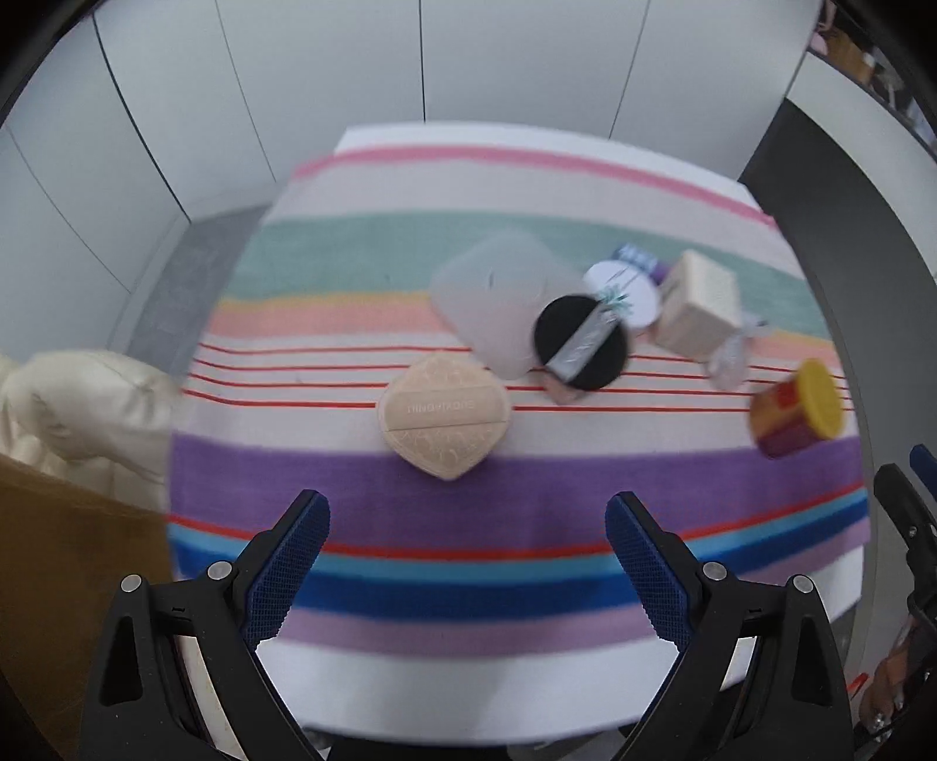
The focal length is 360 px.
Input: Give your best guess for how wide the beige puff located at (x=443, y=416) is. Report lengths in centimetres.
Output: Something like 6.3 centimetres.
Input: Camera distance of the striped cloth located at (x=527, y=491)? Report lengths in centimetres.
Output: 18.3 centimetres from the camera.
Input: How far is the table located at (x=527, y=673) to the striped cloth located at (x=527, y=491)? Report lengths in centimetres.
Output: It comes to 10.3 centimetres.
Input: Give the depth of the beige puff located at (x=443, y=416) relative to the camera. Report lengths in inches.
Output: It's about 7.2 inches away.
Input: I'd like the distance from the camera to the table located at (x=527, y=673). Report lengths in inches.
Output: It's about 5.8 inches away.
